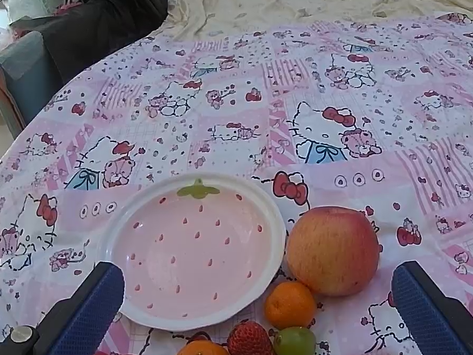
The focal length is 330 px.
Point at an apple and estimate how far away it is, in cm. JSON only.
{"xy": [333, 249], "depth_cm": 24.5}
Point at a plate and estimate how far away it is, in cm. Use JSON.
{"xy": [143, 300], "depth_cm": 28.8}
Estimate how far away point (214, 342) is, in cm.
25.1
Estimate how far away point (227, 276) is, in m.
0.308
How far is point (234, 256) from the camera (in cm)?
32.6
